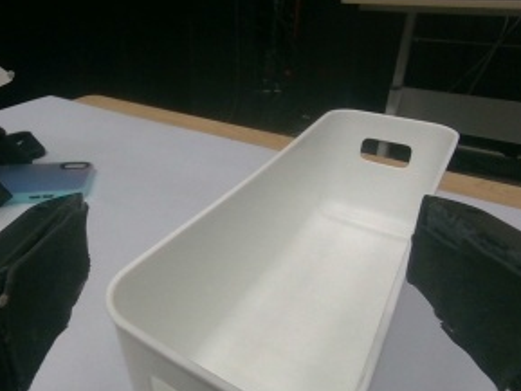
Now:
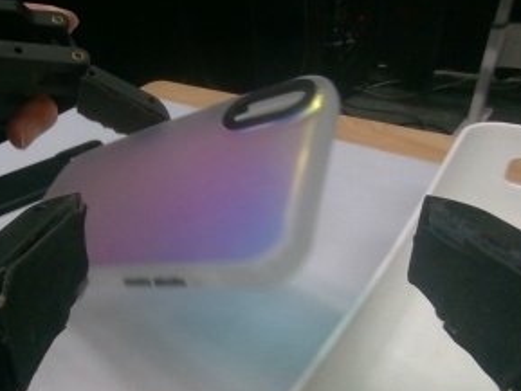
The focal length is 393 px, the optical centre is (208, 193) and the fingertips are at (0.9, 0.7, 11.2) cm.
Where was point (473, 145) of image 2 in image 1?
[332, 125]
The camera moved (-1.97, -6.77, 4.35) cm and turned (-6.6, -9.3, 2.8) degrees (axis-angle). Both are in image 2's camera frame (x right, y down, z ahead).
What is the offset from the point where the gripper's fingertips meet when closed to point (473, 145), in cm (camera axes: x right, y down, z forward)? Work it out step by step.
Match in image 1: (332, 125)
Lens distortion: small
Corrected for the turn = (332, 125) rotated by (6.6, 9.3, -2.8) degrees = (407, 62)
Shift in y = 62 - 145 = -83 px
Pixels from centre = 62 - 193 = -131 px
Depth = (focal length * move down - pixels from centre * move ahead) / shift = (393 * (-6.77) - (-131) * 4.35) / (-83) = (-2660.61 - (-569.85)) / (-83) = -2090.76 / (-83) = 25.2 cm
Right of the camera: about 17.2 cm
Down from the camera: about -3.1 cm
From the fingertips = (right, down, depth) - fingertips = (17.2, -3.1, 25.2) - (0.9, 0.7, 11.2) = (16.3, -3.8, 14.0) cm
Between the fingers? no
